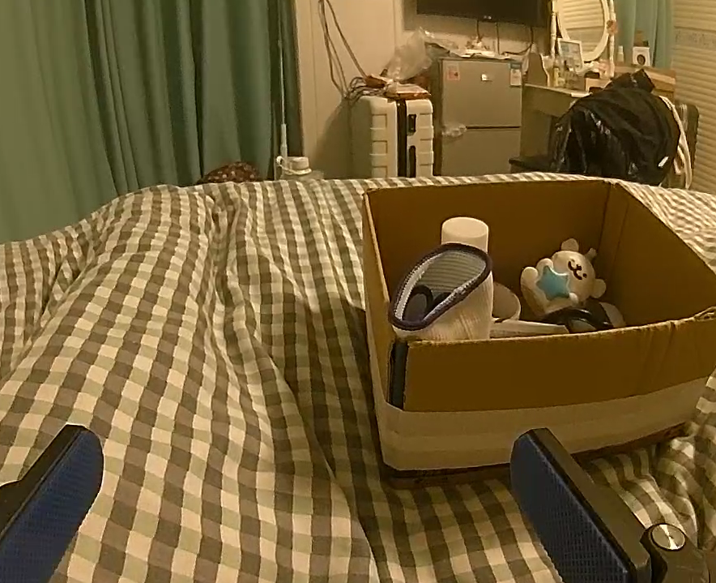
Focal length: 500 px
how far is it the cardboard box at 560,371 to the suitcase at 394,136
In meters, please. About 1.782 m
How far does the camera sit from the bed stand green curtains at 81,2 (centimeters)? About 164.8 cm
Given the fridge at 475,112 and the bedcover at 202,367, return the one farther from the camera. The fridge
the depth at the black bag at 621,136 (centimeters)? About 131.1 cm
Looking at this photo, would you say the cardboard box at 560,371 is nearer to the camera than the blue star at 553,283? Yes
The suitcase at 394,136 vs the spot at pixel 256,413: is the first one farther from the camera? Yes
